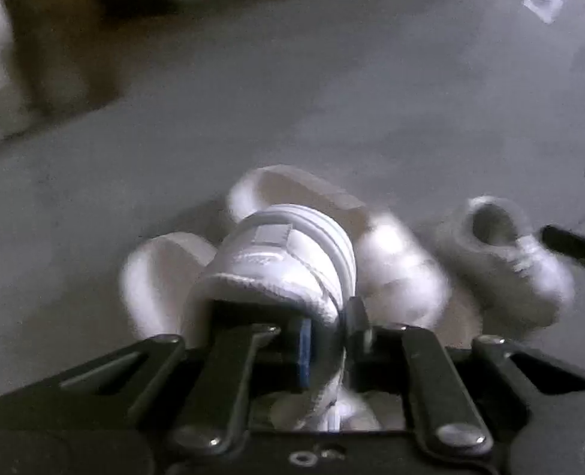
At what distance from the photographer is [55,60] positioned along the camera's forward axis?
0.49 metres

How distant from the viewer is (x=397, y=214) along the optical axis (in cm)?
41.2

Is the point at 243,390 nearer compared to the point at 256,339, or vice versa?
the point at 243,390

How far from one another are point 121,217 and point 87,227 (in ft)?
0.12

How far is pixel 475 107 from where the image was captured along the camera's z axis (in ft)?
1.57

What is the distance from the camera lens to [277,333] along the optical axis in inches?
4.01

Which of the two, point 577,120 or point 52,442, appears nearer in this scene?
point 52,442

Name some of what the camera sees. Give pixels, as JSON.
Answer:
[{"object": "small white sneaker", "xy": [279, 260]}]

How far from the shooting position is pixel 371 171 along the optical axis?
0.43 m

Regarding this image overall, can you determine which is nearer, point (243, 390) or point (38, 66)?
point (243, 390)

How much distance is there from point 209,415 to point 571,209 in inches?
18.78

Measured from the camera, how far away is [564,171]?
438 millimetres

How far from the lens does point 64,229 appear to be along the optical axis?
39.3cm

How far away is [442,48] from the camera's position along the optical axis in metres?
0.52

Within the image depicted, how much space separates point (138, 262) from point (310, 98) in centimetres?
26.1

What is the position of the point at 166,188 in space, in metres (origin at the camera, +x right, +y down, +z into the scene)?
(-0.124, -0.045, 0.417)

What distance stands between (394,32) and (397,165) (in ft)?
0.73

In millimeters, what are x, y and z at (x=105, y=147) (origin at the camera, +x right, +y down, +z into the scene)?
(-202, -92, 437)
